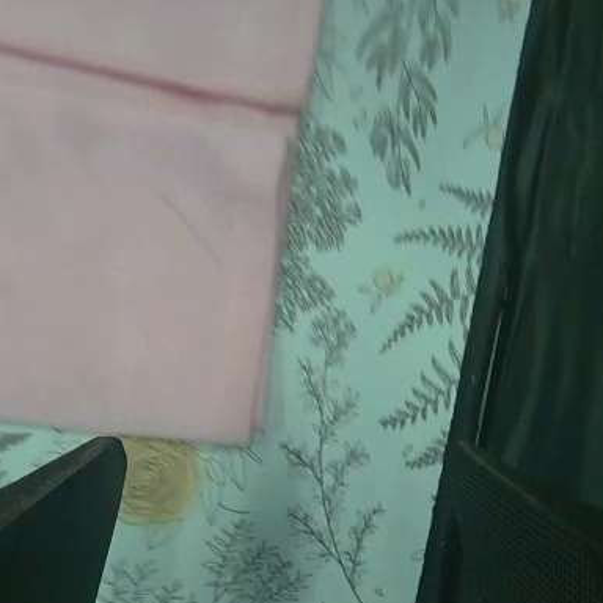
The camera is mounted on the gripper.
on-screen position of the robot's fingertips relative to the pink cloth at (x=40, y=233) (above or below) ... below
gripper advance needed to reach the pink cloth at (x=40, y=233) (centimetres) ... 9.9
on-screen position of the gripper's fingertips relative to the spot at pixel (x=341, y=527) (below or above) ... above
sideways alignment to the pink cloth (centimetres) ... left 8.8
